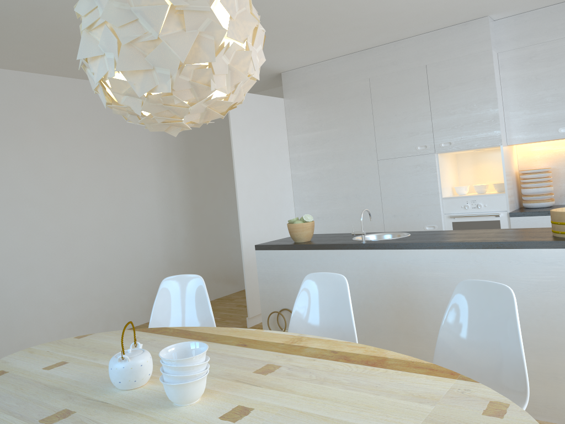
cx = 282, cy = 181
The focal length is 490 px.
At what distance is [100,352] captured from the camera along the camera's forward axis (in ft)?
6.91

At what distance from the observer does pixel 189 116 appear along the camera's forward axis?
5.27 feet

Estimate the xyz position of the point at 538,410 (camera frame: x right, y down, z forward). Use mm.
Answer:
(1355, 1214, 2587)

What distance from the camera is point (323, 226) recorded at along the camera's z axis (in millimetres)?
5450

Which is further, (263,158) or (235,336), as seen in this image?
(263,158)

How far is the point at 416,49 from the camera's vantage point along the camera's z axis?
4.73 m

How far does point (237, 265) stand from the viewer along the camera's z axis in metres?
6.80

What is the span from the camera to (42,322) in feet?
15.0

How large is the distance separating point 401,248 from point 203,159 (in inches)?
155

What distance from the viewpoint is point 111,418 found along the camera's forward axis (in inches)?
56.9

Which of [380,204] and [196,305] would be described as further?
[380,204]

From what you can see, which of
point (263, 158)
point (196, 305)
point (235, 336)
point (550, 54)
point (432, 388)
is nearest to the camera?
point (432, 388)

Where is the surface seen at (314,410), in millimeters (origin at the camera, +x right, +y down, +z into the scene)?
(89, 641, 1366)

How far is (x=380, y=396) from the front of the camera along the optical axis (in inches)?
55.6

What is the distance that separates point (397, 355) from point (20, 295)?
12.9ft

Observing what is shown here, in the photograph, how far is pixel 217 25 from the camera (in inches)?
57.2

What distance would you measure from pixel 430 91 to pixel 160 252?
3.49 metres

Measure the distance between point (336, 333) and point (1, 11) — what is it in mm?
2956

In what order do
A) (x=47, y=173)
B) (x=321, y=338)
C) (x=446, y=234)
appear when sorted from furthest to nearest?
1. (x=47, y=173)
2. (x=446, y=234)
3. (x=321, y=338)

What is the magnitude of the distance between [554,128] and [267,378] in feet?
12.2

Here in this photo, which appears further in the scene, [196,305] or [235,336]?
[196,305]

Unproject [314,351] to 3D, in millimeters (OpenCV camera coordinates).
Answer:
(122, 645, 1847)

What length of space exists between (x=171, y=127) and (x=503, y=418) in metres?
1.30
